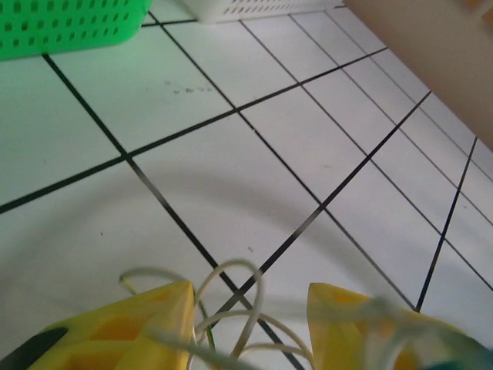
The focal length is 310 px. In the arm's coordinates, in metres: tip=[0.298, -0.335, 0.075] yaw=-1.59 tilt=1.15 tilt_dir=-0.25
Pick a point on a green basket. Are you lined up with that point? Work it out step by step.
Green basket: pixel (36, 27)
Where the gripper would land if it went straight down: (184, 335)
Error right in the picture ≈ -0.106 m
Error up in the picture ≈ 0.130 m
Picture right, in the arm's axes = (cos(yaw), sin(yaw)) = (cos(-1.59), sin(-1.59)) = (-0.019, -1.000)
Picture up, in the arm's axes = (-sin(yaw), cos(yaw)) = (1.000, -0.019)
Move = error right · picture right + error up · picture up = -0.106 · (-0.019, -1.000) + 0.130 · (1.000, -0.019) = (0.132, 0.104) m
Target = tip + move = (0.298, -0.335) + (0.132, 0.104) = (0.430, -0.231) m
Length of the move = √(0.132² + 0.104²) = 0.168 m
Lined up (within 0.02 m)? 0.168 ≥ 0.02, so no
